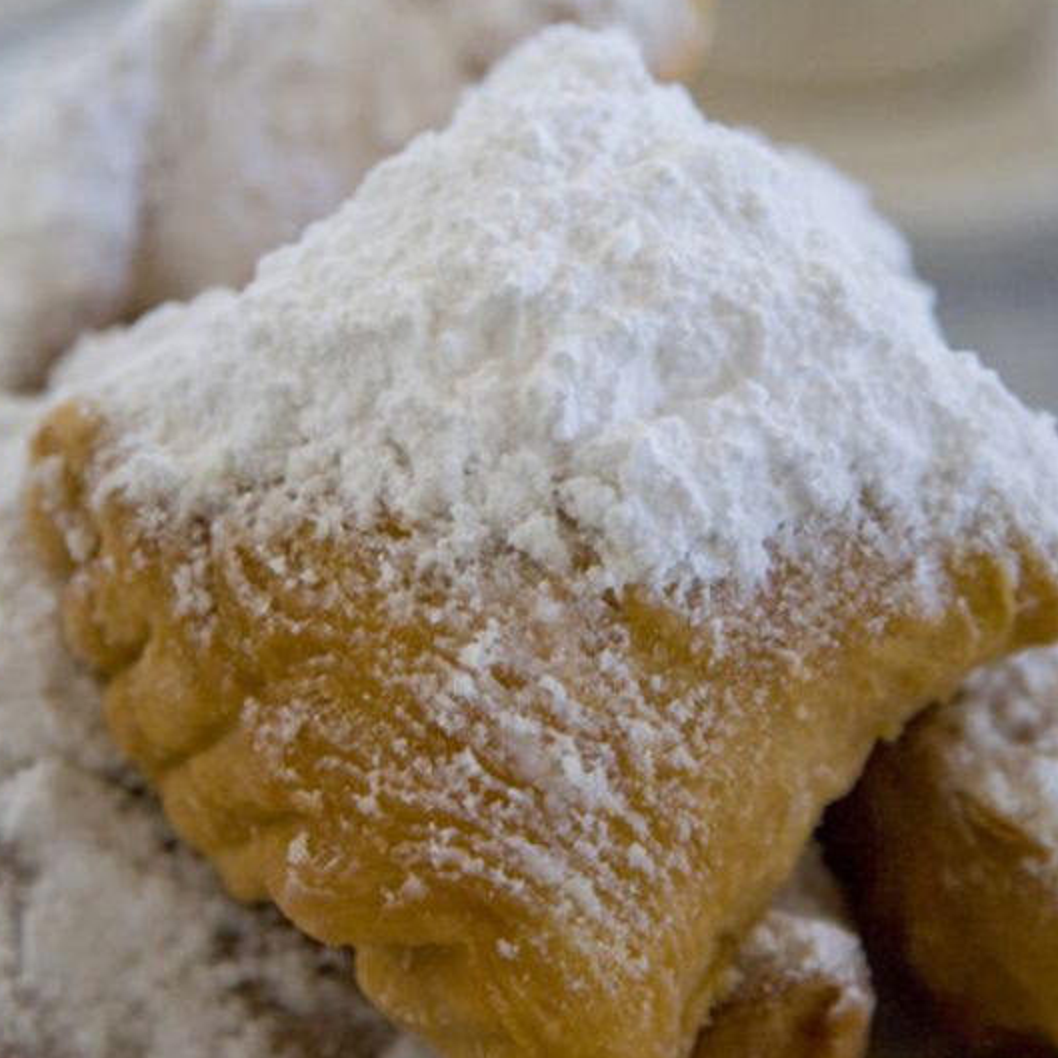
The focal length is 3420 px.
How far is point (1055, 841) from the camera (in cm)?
26.1
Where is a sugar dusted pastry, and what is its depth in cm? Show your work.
Location: (555, 567)
Edge pixels: (315, 931), (811, 161)
Apparent span = sqrt((811 - 315)^2 + (931 - 161)^2) = 916 px
True span ≈ 6.7 cm
Distance = focal length * true span / apparent span = 3420 * 6.7 / 916 = 25.0 cm
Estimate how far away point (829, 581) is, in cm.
24.9
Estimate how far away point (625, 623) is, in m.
0.247
